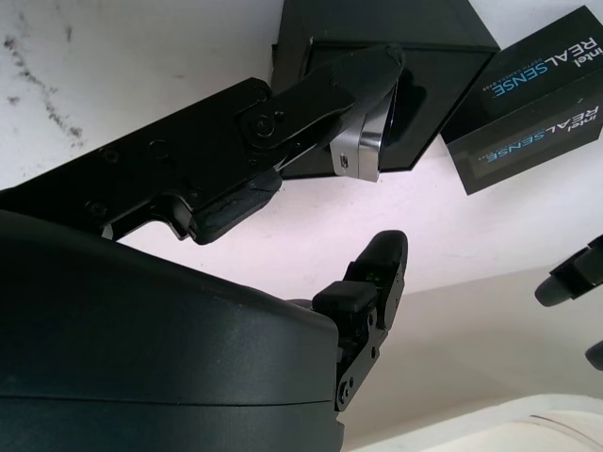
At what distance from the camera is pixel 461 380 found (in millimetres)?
962

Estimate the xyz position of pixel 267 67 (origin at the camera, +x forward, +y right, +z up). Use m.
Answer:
(0.178, -0.021, 0.077)

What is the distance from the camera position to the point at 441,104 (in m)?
0.17

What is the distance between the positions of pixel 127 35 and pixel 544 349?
1203 millimetres

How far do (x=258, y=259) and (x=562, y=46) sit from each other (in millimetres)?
305

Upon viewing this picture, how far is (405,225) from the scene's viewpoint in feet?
1.34

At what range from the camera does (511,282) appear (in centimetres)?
110.7

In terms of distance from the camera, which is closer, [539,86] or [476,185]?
[539,86]

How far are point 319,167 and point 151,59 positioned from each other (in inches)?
3.64

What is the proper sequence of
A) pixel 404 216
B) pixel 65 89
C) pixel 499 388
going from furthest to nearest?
1. pixel 499 388
2. pixel 404 216
3. pixel 65 89

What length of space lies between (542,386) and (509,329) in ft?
0.52

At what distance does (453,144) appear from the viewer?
208 millimetres

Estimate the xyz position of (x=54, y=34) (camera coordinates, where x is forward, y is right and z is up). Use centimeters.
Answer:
(14.2, -9.9, 7.5)

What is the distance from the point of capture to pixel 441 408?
0.93 meters

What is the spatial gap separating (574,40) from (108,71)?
224mm

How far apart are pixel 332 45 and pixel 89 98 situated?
4.65 inches

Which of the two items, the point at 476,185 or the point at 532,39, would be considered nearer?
the point at 532,39

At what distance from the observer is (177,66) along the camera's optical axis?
16.7cm

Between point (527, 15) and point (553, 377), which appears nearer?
point (527, 15)

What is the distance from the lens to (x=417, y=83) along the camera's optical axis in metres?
0.16

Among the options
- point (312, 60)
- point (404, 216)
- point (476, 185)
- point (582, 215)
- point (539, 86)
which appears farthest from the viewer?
point (582, 215)

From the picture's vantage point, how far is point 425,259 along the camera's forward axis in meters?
0.54

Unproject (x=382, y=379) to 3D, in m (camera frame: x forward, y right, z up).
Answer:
(0.948, 0.186, -0.389)
